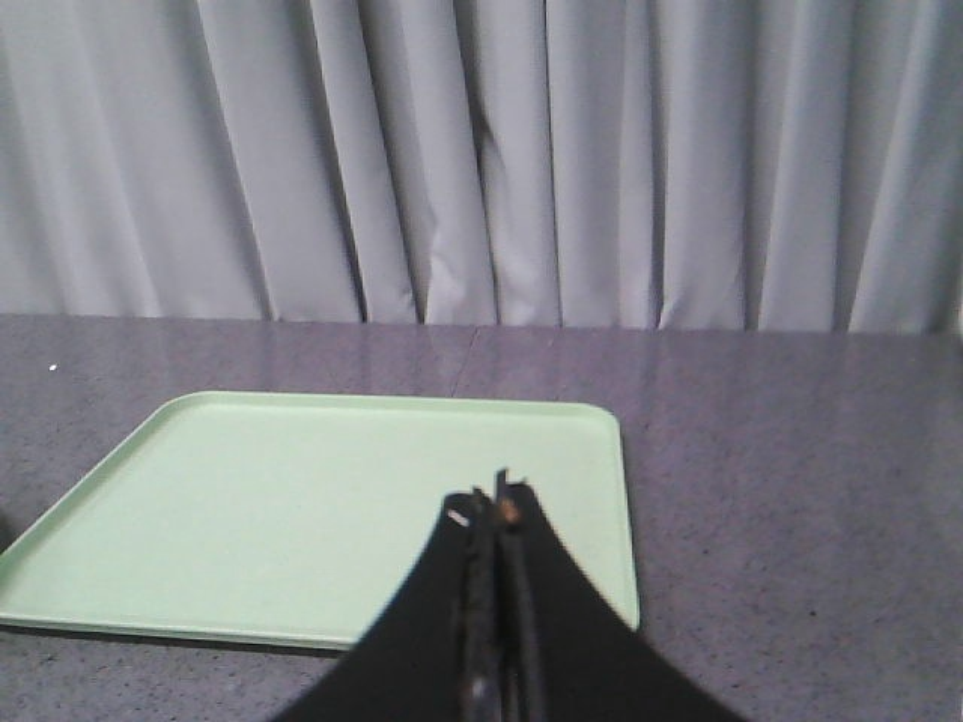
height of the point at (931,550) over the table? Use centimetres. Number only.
0.0
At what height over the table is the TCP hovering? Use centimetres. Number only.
22.3
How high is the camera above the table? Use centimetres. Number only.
29.8
